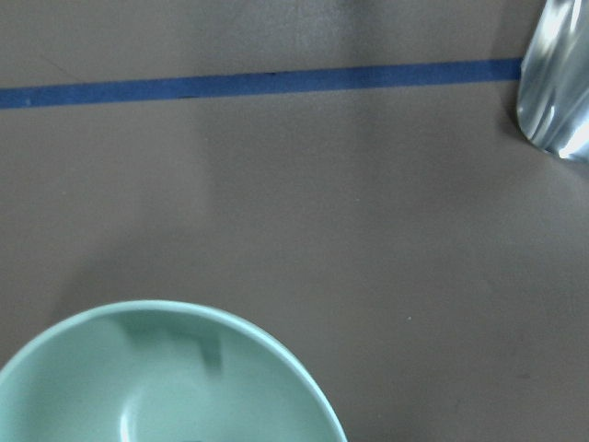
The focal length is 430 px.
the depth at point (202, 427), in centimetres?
About 19.0 centimetres.

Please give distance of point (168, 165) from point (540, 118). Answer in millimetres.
About 167 millimetres.

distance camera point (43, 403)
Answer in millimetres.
About 169 millimetres.

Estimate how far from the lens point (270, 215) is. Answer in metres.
About 0.197 metres.

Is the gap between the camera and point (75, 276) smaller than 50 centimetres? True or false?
True.

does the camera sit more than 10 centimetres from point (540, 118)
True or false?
True.

